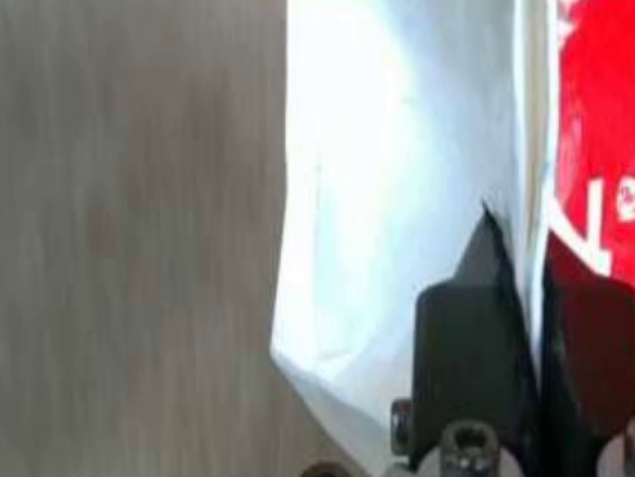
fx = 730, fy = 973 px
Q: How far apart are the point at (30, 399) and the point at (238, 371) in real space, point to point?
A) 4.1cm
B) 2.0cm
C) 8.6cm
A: C
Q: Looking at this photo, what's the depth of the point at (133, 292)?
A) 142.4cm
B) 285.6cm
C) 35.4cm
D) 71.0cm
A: C
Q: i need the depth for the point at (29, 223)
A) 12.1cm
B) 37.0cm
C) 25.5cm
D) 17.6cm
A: B
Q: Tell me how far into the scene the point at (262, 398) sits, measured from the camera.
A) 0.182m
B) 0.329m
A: B
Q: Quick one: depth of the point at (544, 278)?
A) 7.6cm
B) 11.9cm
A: B
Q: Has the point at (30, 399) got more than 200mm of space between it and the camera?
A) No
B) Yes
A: B
